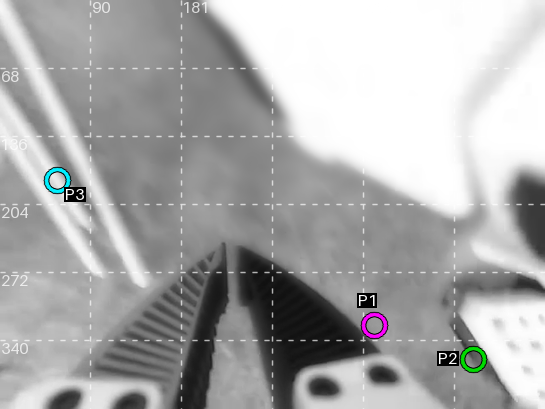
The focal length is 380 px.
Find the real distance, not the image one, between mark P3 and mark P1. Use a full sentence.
The straight-line distance between mark P3 and mark P1 is 147 millimetres.
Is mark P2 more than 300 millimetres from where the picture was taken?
No.
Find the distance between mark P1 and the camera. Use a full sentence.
The distance from the camera to mark P1 is 161 millimetres.
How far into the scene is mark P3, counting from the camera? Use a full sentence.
The z-distance from the camera to mark P3 is 164 millimetres.
